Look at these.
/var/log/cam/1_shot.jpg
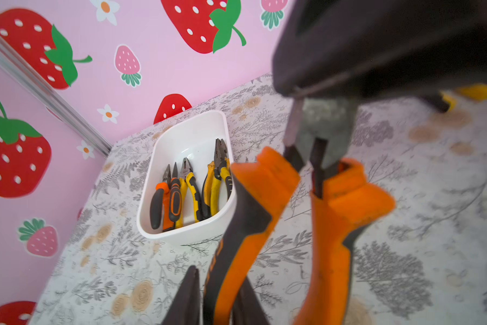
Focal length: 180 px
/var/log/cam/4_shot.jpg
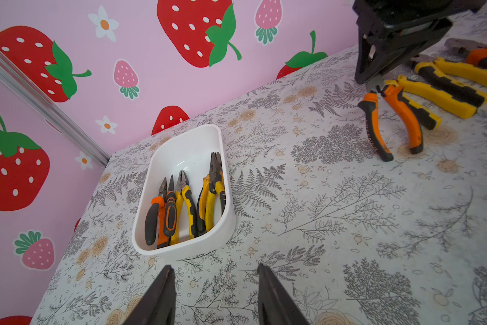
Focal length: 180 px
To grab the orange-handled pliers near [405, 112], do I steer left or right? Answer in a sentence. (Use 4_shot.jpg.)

Relative to my fingers, the orange-handled pliers near [405, 112] is on my right.

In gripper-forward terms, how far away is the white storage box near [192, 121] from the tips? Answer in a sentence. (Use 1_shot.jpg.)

The along-axis distance from the fingertips to the white storage box near [192, 121] works out to 32.1cm.

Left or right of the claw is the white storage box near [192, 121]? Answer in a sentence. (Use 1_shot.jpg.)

To grasp the white storage box near [192, 121], the jaws have to slide left.

